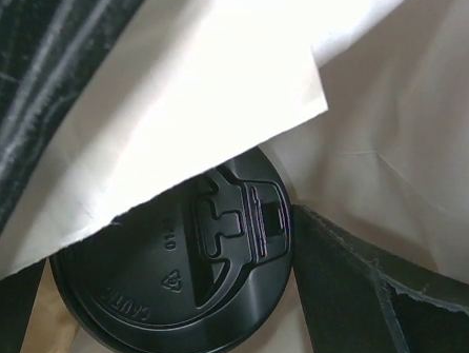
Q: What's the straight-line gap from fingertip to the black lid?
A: Roughly 2.8cm.
